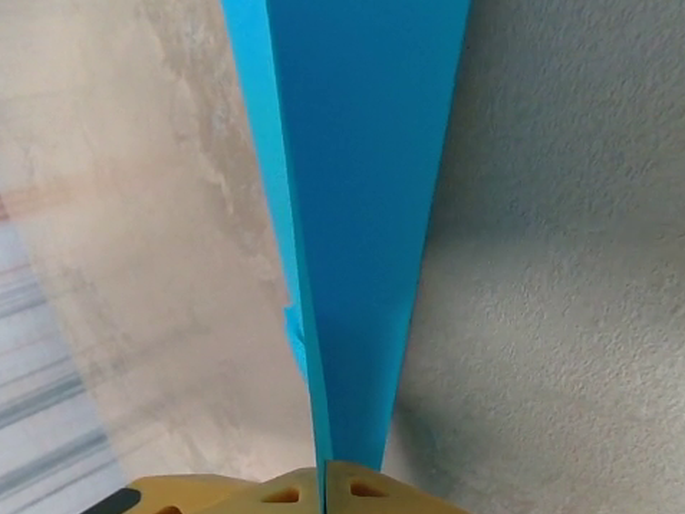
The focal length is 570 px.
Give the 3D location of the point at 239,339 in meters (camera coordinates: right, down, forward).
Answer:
(-0.044, 0.035, 0.236)

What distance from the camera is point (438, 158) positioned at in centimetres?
11.6

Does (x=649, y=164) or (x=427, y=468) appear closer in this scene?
(x=649, y=164)

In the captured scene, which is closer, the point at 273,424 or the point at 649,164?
the point at 649,164

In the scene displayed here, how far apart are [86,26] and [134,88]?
0.04 metres

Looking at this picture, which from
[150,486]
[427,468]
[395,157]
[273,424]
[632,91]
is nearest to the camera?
[632,91]

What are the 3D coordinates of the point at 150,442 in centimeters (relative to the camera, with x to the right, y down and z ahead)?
(-15.9, 15.3, 45.2)

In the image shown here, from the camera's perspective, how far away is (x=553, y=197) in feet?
0.34

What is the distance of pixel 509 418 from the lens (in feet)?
0.43

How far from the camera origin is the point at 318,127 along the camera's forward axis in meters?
0.11

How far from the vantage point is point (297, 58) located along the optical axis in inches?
4.20

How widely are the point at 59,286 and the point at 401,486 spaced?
1.691ft

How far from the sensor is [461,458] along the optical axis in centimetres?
15.0

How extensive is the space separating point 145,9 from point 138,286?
0.546ft

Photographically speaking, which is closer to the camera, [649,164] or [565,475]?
[649,164]

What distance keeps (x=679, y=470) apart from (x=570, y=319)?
0.03m

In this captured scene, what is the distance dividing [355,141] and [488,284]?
42mm

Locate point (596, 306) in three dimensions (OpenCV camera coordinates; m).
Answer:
(0.047, 0.009, 0.106)

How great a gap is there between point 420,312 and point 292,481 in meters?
0.07

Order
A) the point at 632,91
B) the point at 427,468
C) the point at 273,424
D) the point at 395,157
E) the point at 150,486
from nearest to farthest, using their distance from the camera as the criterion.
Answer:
the point at 632,91 → the point at 395,157 → the point at 150,486 → the point at 427,468 → the point at 273,424

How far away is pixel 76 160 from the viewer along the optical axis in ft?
1.08

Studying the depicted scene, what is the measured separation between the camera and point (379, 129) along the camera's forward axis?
112 mm

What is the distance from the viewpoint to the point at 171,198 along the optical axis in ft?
0.79
